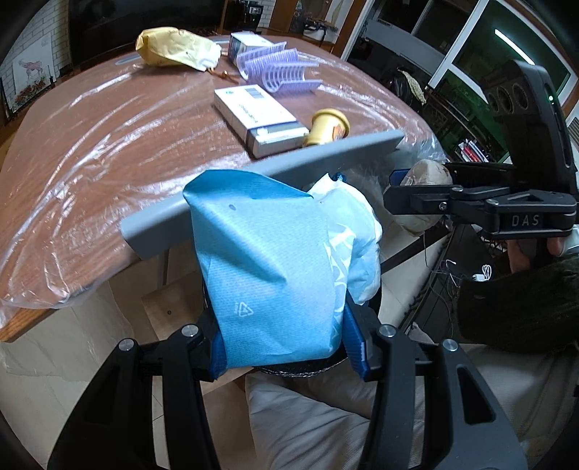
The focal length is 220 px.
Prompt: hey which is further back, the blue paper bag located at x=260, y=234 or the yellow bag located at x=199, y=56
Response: yellow bag

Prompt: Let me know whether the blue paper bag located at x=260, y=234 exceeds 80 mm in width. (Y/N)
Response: N

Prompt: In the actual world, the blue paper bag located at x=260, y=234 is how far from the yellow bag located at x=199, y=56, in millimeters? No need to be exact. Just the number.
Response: 288

